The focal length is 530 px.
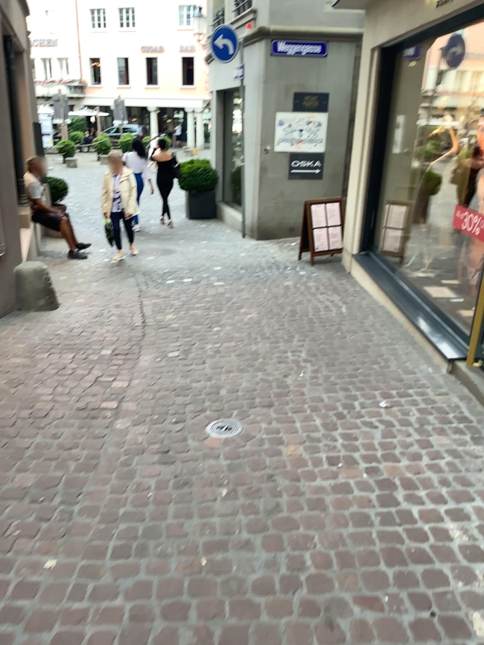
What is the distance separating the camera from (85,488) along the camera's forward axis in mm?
2467

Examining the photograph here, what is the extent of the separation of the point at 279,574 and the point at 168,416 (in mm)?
1387

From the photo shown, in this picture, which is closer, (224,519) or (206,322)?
(224,519)

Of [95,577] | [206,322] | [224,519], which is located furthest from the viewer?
[206,322]

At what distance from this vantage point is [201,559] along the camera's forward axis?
6.66ft

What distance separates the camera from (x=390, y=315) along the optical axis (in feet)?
16.2

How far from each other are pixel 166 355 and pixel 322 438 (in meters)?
1.61

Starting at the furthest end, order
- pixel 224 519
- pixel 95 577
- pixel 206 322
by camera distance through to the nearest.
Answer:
pixel 206 322, pixel 224 519, pixel 95 577

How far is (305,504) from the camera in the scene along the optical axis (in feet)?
7.72

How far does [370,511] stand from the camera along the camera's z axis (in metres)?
2.31

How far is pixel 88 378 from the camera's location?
366cm

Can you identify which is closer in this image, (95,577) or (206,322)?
(95,577)

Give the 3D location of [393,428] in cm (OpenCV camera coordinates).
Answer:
(85, 63, 300)

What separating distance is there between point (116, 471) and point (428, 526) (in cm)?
145

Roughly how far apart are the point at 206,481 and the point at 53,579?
2.64ft

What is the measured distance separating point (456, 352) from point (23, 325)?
3549 millimetres

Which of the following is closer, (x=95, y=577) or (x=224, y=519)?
(x=95, y=577)

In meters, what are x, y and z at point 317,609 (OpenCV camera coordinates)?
(0.26, 1.00, 1.81)

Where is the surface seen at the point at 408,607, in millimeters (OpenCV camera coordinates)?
(569, 992, 1816)

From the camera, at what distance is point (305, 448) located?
280 centimetres

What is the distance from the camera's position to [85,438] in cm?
290

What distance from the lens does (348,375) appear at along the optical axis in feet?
12.1

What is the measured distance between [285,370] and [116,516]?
1.79 meters
